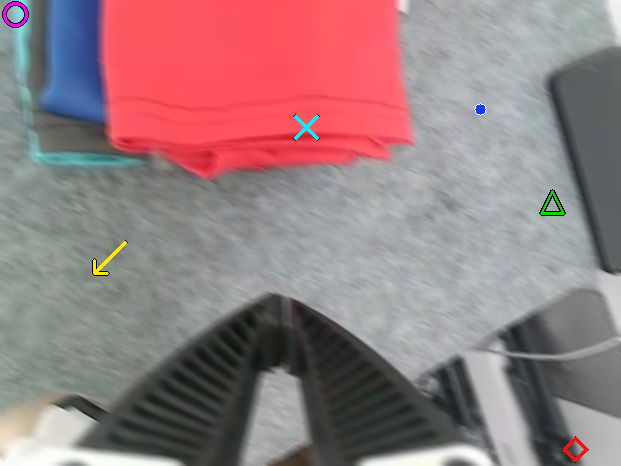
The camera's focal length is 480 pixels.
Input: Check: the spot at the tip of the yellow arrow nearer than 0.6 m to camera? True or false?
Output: True
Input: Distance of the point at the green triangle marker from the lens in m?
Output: 0.364
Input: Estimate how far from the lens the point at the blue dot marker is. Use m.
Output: 0.340
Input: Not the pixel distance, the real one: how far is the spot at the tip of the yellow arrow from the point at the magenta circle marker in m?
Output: 0.135
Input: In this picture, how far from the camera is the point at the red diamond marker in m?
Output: 1.002
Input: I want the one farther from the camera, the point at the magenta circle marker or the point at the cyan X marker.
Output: point at the magenta circle marker
